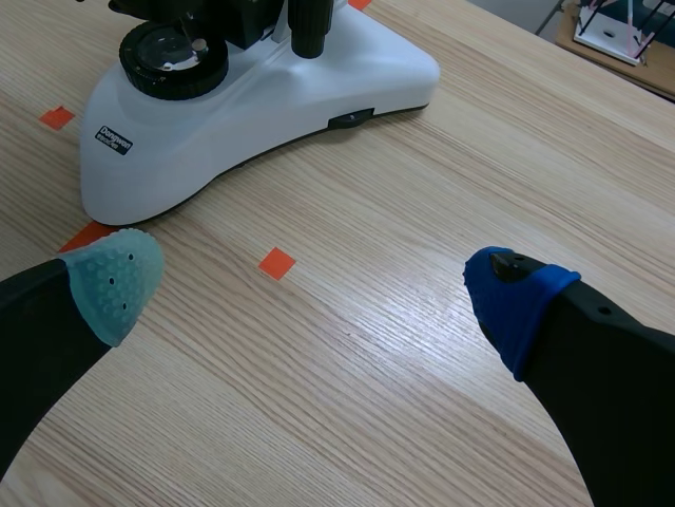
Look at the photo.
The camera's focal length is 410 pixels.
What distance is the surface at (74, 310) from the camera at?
approximately 8.8 cm
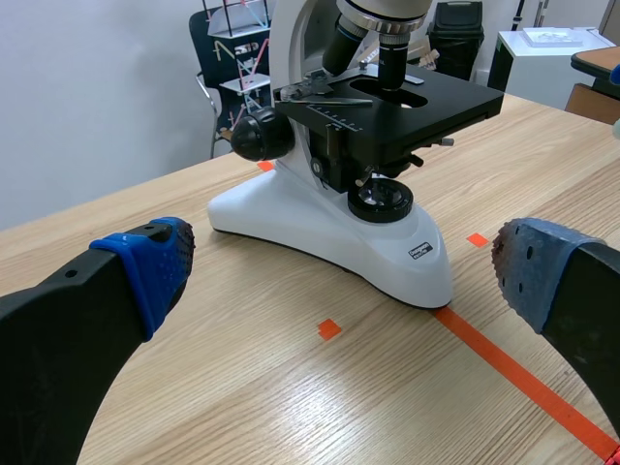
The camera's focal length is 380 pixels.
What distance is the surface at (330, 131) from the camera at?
approximately 27.9 cm
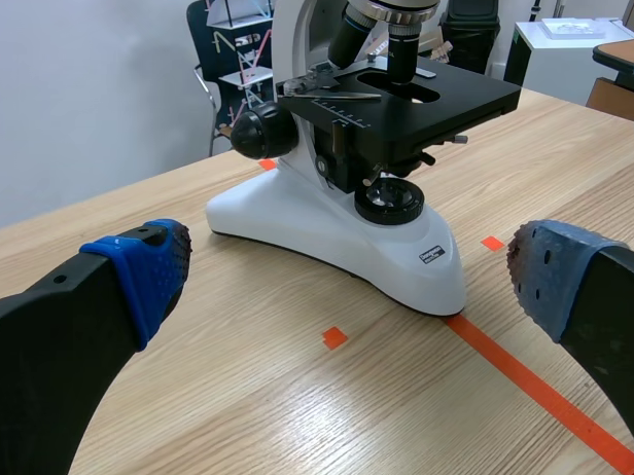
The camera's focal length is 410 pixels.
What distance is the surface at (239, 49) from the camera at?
approximately 134.5 cm
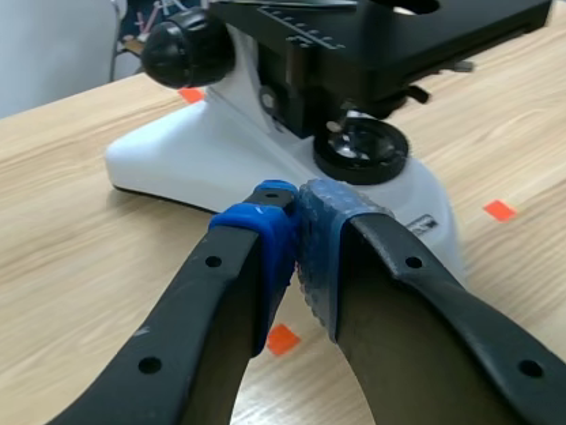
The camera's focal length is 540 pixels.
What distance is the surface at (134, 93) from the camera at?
approximately 58.6 cm
